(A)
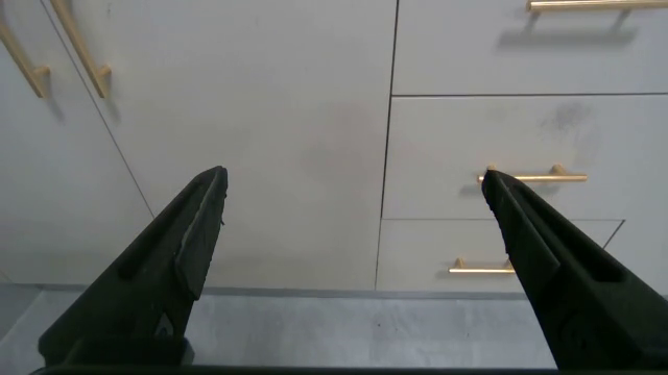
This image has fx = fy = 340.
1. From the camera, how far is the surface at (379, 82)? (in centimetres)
Roughly 39.5 cm from the viewpoint.
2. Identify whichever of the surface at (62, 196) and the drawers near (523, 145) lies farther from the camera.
The surface at (62, 196), I'd say.
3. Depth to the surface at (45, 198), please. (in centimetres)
The depth is 54.1 cm.
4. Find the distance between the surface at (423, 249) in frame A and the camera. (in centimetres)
That's 58.0 cm.
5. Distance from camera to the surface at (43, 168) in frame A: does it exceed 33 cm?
yes
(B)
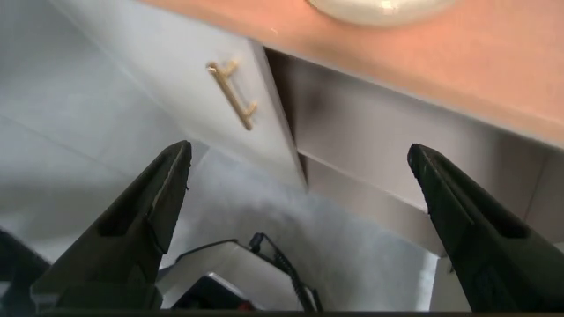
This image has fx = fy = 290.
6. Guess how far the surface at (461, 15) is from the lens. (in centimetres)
Estimated at 21.6 cm.
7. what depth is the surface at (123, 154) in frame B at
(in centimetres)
Approximately 72.4 cm.
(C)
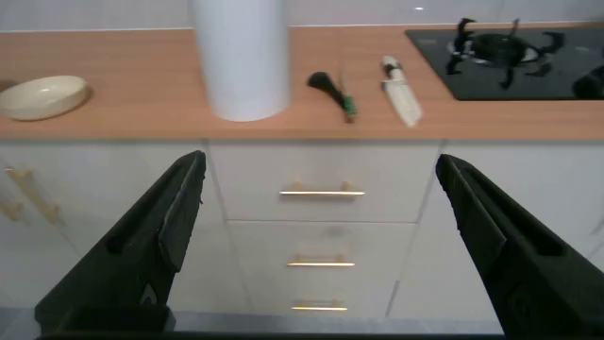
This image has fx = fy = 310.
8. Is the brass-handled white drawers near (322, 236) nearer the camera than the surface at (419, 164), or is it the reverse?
The surface at (419, 164), it seems.
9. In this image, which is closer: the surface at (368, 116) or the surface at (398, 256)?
It's the surface at (368, 116).
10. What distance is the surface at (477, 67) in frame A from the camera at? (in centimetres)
38.0 cm.
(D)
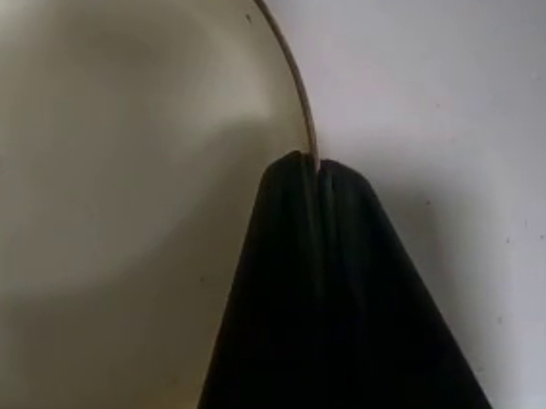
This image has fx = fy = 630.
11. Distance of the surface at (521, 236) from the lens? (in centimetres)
Maybe 16.1 cm.
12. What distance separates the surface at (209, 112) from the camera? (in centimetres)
Roughly 17.3 cm.
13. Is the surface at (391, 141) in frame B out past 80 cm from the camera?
no
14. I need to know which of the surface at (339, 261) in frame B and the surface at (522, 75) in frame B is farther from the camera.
It's the surface at (339, 261) in frame B.
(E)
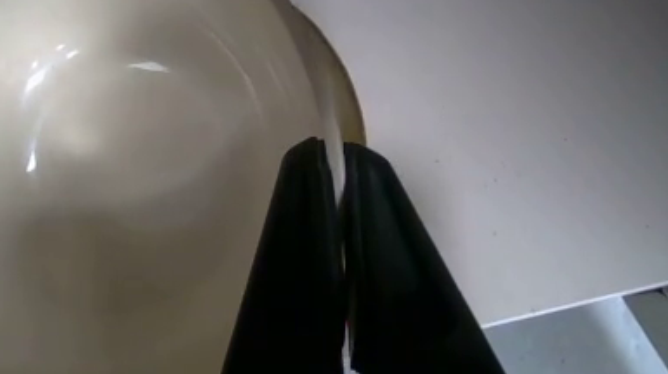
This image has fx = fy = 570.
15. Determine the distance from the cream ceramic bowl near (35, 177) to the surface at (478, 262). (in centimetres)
roughly 15.2 cm
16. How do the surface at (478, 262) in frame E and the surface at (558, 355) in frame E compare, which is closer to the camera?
The surface at (478, 262) in frame E is nearer.
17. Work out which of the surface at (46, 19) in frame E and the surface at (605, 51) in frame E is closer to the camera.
The surface at (46, 19) in frame E.
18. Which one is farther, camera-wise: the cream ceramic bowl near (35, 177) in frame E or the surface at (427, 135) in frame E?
The surface at (427, 135) in frame E is farther.
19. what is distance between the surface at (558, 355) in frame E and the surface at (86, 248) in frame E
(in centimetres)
They're about 53.9 cm apart.
